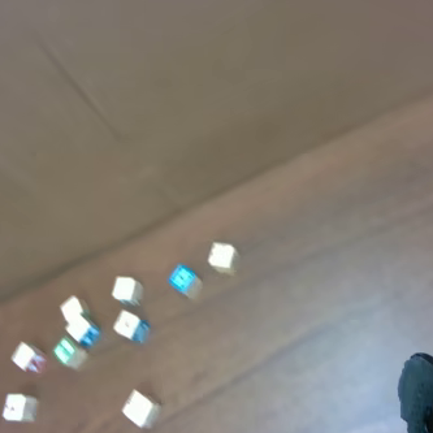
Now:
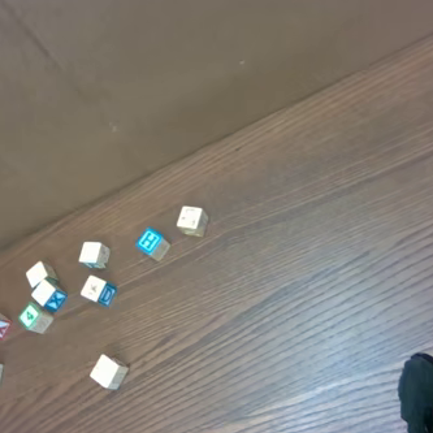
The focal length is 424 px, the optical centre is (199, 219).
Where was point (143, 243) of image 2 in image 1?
[175, 280]
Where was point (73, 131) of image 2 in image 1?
[110, 173]
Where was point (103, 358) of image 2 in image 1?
[136, 395]
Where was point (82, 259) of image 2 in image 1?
[116, 295]
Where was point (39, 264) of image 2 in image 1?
[74, 299]
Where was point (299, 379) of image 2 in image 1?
[335, 422]
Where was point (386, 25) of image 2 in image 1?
[414, 67]
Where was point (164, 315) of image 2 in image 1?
[196, 353]
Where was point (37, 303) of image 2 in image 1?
[72, 338]
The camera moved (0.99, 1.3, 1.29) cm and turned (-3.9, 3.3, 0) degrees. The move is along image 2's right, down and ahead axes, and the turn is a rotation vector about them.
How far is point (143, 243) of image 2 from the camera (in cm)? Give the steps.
Same point in image 1: (175, 280)
Lens distortion: small
Without the rotation = (175, 280) rotated by (3.9, -3.3, 0) degrees = (151, 251)
Disparity in x = 151 − 143 = 8 px, too small to triangulate
Depth by eye ≈ 58.2 cm
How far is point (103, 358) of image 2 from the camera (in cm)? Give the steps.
Same point in image 1: (136, 395)
Lens distortion: small
Without the rotation = (136, 395) rotated by (3.9, -3.3, 0) degrees = (113, 364)
Disparity in x = 113 − 103 = 10 px
Pixels from centre = 113 − 199 = -86 px
Depth = (focal length × move right − pixels from centre × move ahead) / disparity = (424 × 0.99 − (-86) × 1.29) / 10 = (419.76 − (-110.94)) / 10 = 530.7 / 10 = 53.1 cm
